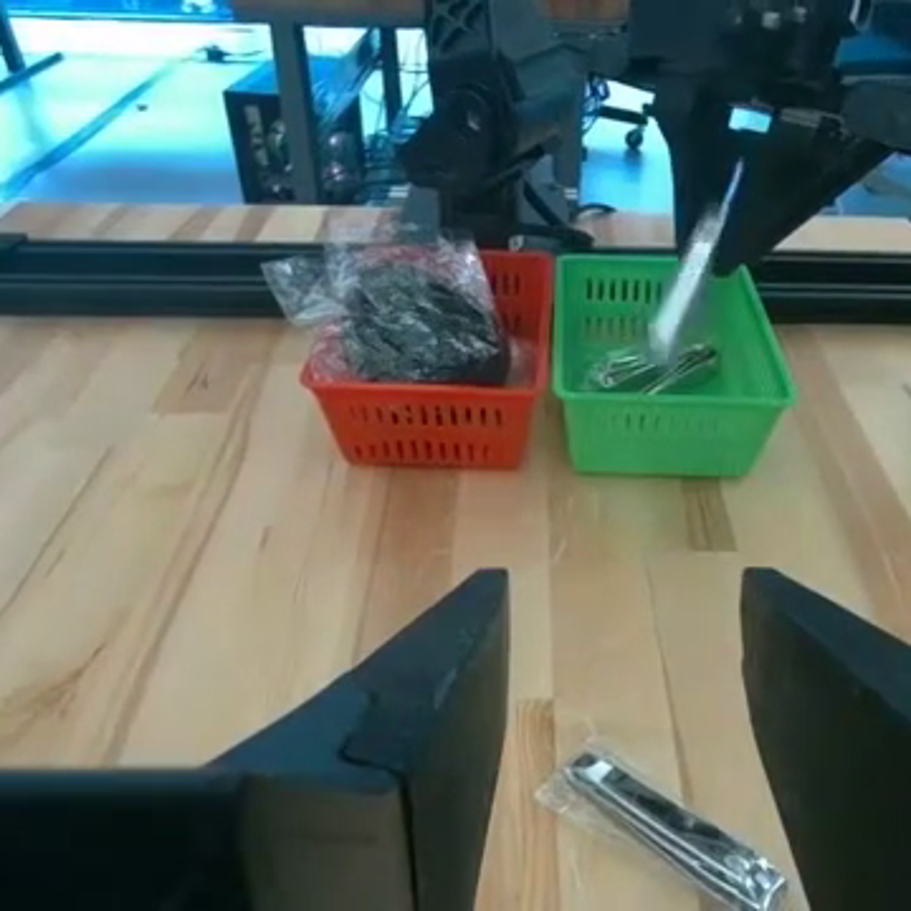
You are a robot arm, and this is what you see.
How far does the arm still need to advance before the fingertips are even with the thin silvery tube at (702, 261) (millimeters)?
319 millimetres or so.
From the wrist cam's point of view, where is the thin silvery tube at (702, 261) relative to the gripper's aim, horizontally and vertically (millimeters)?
Translate 58 millimetres to the right and 11 millimetres up.
